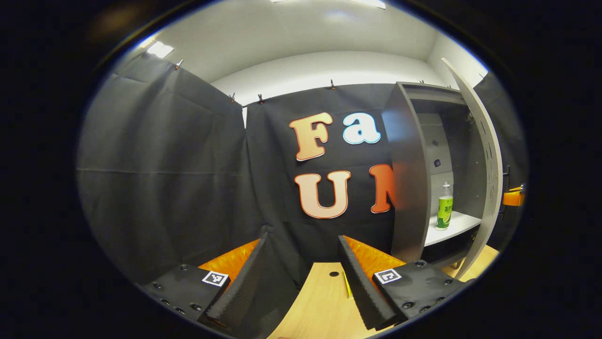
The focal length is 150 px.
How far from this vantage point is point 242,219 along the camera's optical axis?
0.214 metres

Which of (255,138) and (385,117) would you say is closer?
(385,117)

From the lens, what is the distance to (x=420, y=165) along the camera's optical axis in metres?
0.106

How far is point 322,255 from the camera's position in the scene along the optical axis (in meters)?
0.242

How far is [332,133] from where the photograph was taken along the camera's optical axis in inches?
9.59

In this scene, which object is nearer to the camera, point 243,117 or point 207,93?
point 207,93

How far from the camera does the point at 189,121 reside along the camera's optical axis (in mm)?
146

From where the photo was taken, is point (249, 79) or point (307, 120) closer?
point (307, 120)

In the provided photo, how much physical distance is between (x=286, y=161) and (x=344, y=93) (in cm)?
18.5

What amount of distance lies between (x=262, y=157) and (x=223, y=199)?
10.9cm

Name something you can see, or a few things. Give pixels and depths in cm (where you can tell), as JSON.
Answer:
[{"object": "white shelf", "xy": [454, 225]}, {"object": "thin yellow strip", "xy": [345, 285]}, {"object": "wooden table", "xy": [320, 306]}, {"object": "green-labelled bottle", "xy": [443, 207]}, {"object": "grey cabinet", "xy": [408, 179], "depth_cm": 13.5}]

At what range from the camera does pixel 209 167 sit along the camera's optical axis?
17.8 cm

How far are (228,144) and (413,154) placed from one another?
0.247 meters

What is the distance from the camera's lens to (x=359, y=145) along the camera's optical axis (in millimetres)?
230

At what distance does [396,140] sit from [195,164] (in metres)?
0.252

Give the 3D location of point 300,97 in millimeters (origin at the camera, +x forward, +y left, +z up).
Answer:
(266, 0, 167)

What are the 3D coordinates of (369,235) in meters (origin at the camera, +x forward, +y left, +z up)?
(0.216, -0.119, -0.124)

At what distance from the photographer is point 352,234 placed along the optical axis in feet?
0.739
